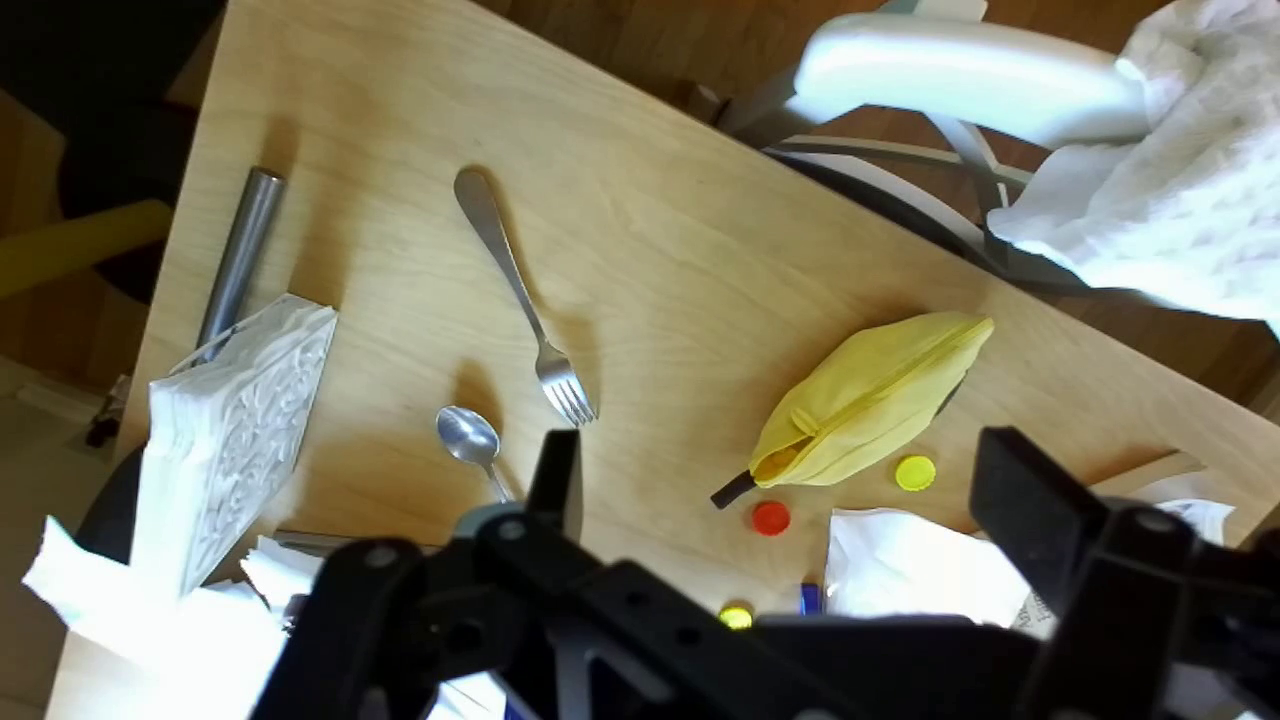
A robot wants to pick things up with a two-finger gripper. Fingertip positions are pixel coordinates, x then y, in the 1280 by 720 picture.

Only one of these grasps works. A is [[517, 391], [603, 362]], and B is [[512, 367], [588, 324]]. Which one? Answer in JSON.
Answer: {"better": "A", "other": "slips"}

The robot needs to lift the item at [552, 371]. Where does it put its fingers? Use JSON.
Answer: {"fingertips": [[532, 388], [589, 367]]}

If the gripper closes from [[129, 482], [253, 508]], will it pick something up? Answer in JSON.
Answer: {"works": true}

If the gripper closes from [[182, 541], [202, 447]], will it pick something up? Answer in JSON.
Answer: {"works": false, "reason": "too_narrow"}

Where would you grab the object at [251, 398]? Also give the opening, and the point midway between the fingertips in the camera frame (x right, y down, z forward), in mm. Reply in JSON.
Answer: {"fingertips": [[130, 477], [237, 574]], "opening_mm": 87, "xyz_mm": [-285, 101, 455]}

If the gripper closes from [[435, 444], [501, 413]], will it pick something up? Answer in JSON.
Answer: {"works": true}

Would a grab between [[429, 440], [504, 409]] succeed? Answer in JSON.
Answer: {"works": true}

